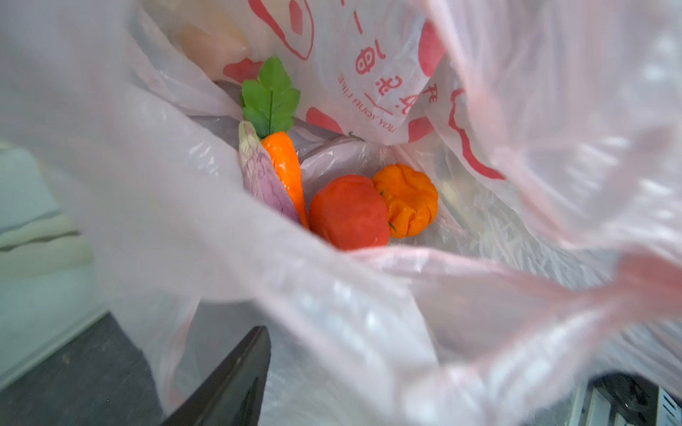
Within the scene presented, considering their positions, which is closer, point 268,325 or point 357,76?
point 357,76

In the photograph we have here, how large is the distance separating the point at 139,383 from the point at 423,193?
0.260 m

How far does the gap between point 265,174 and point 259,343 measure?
0.148 metres

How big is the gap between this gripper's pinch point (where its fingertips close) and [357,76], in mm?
142

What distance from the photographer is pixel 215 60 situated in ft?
0.735

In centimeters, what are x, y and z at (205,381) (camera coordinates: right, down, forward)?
(-3.8, 4.5, 6.6)

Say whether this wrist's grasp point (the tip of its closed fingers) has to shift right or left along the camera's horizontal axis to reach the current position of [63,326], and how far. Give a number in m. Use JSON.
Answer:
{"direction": "left", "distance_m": 0.194}

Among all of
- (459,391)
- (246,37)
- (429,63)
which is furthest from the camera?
(246,37)

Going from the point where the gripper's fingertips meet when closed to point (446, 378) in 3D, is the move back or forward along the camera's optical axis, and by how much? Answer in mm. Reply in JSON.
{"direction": "back", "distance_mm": 20}

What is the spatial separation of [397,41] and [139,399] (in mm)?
268

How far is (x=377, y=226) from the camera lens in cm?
19.6

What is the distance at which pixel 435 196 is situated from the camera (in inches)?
9.00

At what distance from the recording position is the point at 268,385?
173mm

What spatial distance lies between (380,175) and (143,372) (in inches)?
9.35

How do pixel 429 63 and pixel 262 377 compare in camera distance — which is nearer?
pixel 262 377

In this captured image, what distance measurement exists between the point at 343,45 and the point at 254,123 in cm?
12.3

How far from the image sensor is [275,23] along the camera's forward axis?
0.176m

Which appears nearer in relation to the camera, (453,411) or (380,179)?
(453,411)

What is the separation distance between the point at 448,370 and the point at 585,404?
0.323 meters

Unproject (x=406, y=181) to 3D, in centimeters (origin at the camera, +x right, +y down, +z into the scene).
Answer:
(6.1, -2.2, 23.5)

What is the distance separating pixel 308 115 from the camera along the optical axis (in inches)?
8.29

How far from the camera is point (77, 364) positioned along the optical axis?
161 mm

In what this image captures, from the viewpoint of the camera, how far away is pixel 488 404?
59 mm

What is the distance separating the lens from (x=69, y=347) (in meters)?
0.164

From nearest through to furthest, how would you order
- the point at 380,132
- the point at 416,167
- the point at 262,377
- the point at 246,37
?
the point at 262,377, the point at 380,132, the point at 246,37, the point at 416,167

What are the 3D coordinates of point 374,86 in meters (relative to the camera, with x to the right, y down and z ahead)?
(0.018, -0.070, 0.150)

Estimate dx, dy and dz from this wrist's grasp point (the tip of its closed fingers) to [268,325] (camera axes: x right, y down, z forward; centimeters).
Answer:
(-6.0, 3.7, 9.4)
